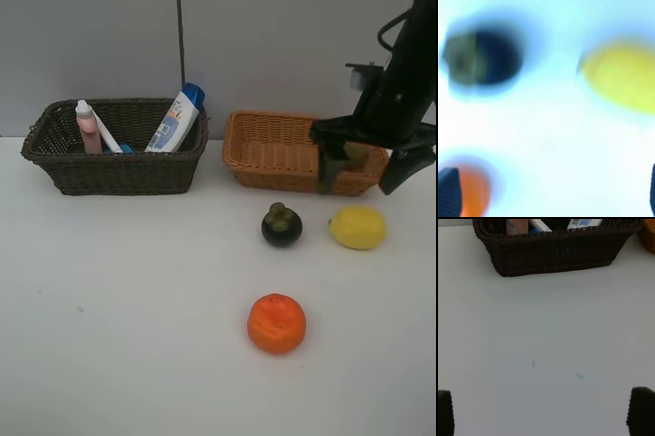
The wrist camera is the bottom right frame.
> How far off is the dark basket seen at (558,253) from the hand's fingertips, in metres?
0.381 m
